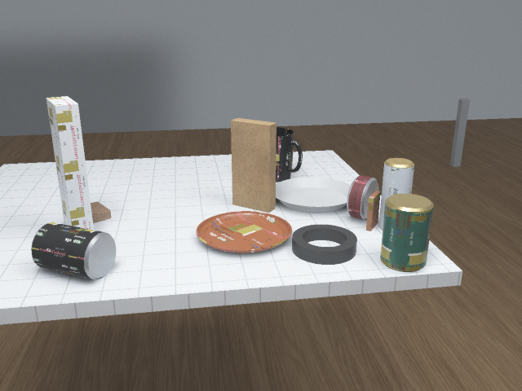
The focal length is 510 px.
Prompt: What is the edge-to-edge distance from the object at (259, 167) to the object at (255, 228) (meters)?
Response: 0.04

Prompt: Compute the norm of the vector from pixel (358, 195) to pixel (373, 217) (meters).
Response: 0.05

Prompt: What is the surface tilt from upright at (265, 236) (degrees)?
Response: 90

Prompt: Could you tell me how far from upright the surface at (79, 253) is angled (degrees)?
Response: 28

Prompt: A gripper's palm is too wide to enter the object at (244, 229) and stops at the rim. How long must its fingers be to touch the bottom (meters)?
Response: 0.01

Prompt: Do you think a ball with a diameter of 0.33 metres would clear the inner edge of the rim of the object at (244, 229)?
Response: No

